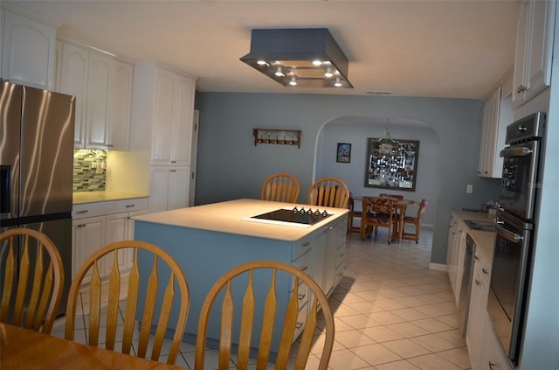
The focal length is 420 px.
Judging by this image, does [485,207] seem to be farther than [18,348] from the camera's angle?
Yes

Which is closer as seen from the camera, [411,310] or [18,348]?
[18,348]

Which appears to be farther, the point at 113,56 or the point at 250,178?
the point at 250,178

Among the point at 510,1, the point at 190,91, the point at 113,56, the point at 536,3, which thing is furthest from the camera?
the point at 190,91

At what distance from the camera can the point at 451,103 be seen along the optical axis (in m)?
5.44

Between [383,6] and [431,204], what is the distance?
7537mm

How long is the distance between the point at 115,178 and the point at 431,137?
22.7 feet

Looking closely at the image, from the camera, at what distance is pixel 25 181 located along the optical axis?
2.88m

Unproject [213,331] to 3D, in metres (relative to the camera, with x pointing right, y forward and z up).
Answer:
(-0.44, 2.83, -0.98)

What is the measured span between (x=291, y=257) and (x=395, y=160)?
7.31 metres

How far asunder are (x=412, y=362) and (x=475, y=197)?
3.11 m

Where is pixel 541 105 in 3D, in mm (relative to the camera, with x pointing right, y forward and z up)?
(1010, 1627, 307)

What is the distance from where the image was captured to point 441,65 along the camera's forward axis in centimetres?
384

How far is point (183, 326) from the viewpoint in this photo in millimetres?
1300

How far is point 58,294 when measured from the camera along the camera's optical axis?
4.73ft

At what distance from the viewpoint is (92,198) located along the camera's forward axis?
13.0ft

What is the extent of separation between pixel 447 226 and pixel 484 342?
332 centimetres

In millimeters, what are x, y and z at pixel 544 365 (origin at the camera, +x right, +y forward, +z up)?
(954, 1517, -648)

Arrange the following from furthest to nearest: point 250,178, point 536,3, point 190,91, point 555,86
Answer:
point 250,178, point 190,91, point 536,3, point 555,86

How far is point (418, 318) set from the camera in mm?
3793

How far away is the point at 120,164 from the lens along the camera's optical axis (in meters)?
4.86

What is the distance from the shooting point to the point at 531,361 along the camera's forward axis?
1526 millimetres

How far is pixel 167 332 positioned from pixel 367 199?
5021 millimetres
